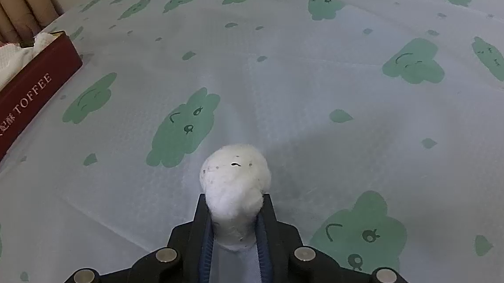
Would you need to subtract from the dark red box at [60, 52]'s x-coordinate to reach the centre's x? No.
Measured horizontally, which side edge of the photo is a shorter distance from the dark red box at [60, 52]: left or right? Left.
